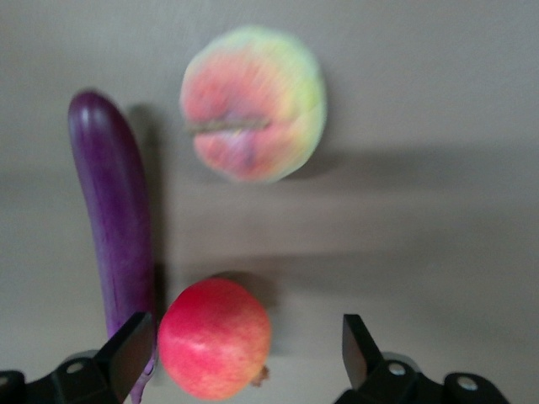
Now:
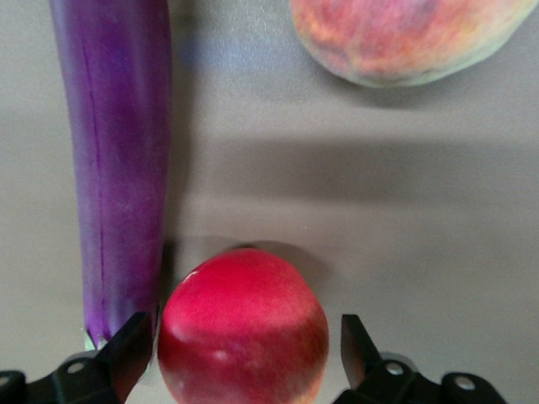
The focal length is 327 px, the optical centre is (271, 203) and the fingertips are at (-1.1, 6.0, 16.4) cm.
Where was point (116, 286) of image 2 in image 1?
[126, 313]
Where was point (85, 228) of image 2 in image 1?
[103, 278]
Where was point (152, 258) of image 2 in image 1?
[147, 291]
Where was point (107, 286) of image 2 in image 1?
[120, 313]
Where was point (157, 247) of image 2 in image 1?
[149, 284]
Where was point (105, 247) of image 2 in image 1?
[116, 289]
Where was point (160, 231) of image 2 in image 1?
[150, 273]
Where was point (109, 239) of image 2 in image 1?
[118, 283]
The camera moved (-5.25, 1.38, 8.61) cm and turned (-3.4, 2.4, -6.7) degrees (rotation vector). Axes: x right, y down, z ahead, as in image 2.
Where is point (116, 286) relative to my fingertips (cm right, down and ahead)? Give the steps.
In image 1: (126, 313)
Lens distortion: small, but there's too little parallax to triangulate reliably
Estimated depth ≈ 15.3 cm
Right of the camera = (x − centre x) × depth / focal length = (116 − 271) × 15.3 / 327 = -7.3 cm
Down from the camera = (y − centre y) × depth / focal length = (286 − 203) × 15.3 / 327 = 3.9 cm
Offset = (right, down, depth) − fingertips = (-7.3, 3.9, 15.3) − (-1.1, 6.0, 16.4) = (-6.2, -2.1, -1.1) cm
Would closing now pinch that exact spot? no
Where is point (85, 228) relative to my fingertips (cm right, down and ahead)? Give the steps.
In image 1: (103, 278)
Lens distortion: small
Corrected for the turn = (103, 278) rotated by (3.4, -2.4, 6.7) degrees = (80, 238)
Parallax in y = 238 − 228 = 10 px
Pixels from centre = 238 − 203 = 35 px
Depth = (focal length × move down − pixels from centre × move ahead) / parallax = (327 × 1.38 − 35 × 8.61) / 10 = (451.26 − 301.35) / 10 = 149.91 / 10 = 15.0 cm
Right of the camera = (x − centre x) × depth / focal length = (85 − 271) × 15.0 / 327 = -8.5 cm
Down from the camera = (y − centre y) × depth / focal length = (228 − 203) × 15.0 / 327 = 1.1 cm
Offset = (right, down, depth) − fingertips = (-8.5, 1.1, 15.0) − (-1.1, 6.0, 16.4) = (-7.4, -4.9, -1.4) cm
Would closing now pinch that exact spot? no
